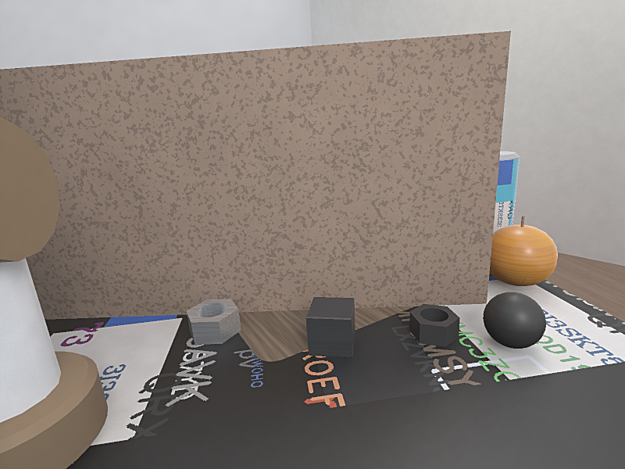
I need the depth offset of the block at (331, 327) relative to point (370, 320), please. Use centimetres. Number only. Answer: -5.4
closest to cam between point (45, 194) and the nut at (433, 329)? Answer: point (45, 194)
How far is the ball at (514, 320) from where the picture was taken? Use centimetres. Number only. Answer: 24.3
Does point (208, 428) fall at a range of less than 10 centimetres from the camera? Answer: No
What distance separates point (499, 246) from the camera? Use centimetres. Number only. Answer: 33.9
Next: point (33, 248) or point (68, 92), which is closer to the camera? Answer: point (33, 248)
